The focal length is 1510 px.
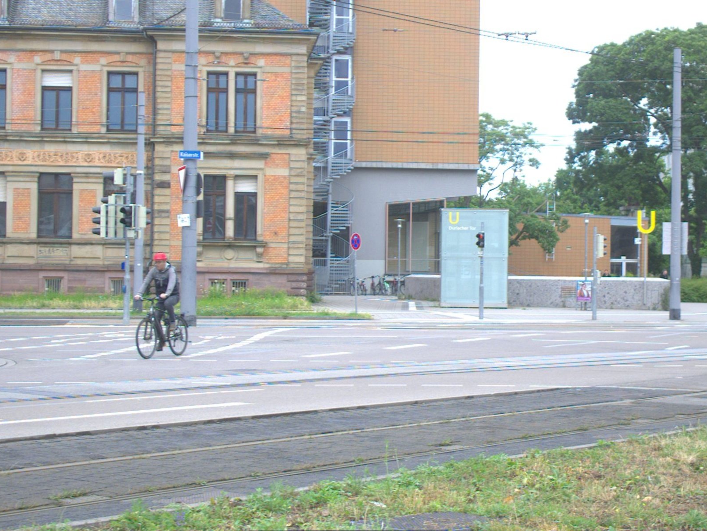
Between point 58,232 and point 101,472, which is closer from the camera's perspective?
point 101,472

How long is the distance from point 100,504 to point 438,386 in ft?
34.8

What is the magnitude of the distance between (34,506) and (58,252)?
172ft

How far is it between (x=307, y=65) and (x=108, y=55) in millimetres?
8045

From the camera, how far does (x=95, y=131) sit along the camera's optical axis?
199ft

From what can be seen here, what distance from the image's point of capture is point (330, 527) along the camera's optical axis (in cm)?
781

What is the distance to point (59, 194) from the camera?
66.7 meters

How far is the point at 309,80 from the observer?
60478mm

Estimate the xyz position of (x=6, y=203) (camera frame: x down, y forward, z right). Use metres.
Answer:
(-2.46, 60.74, -13.95)

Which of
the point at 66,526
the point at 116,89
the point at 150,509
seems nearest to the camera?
the point at 66,526

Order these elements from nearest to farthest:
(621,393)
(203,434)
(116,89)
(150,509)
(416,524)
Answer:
(416,524)
(150,509)
(203,434)
(621,393)
(116,89)

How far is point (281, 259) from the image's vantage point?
60.4m

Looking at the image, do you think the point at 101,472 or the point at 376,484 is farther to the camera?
the point at 101,472

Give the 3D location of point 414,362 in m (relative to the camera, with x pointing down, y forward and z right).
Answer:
(1.61, 25.27, 1.01)

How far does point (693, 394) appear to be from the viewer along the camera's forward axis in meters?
18.8

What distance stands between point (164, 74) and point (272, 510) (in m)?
53.6

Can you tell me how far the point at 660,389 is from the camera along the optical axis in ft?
63.7

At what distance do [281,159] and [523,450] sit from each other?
159 ft

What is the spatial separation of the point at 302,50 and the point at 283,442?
160 ft

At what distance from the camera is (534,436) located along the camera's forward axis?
13.4m

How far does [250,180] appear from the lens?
60.6 m

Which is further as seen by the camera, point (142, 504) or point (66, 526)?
point (142, 504)

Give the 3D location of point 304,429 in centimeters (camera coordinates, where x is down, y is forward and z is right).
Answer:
(148, 1377, -44)
